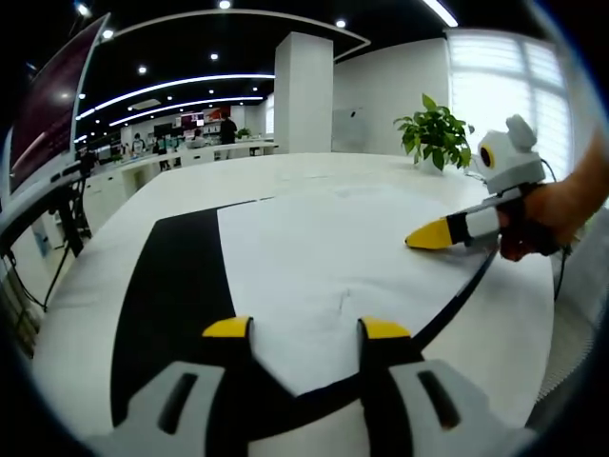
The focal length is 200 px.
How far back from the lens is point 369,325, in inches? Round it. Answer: Roughly 4 inches.
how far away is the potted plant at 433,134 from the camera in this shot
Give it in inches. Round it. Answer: Maybe 26 inches.
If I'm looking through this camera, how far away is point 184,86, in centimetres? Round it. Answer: I'd estimate 376 centimetres.
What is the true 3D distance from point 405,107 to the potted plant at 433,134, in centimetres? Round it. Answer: 227 centimetres or so.
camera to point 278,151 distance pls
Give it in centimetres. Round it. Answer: About 298 centimetres.
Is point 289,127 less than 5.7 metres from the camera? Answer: Yes
